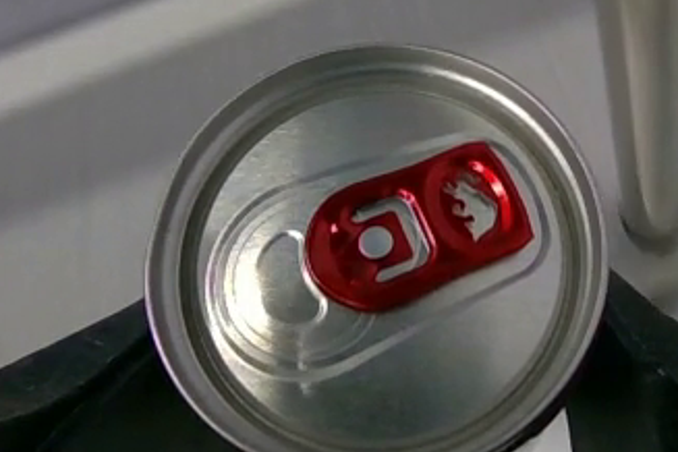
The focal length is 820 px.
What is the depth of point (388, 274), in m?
0.093
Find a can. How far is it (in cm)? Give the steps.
Location: (380, 253)
Edge pixels: (177, 173), (579, 362)
Size in pixels = sqrt((579 - 177)**2 + (362 - 173)**2) = 444 px
Real size ~ 5.3 cm
Distance = focal length * real size / size in pixels = 820 * 5.3 / 444 = 9.8 cm
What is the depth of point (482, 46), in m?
0.361
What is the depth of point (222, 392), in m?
0.091
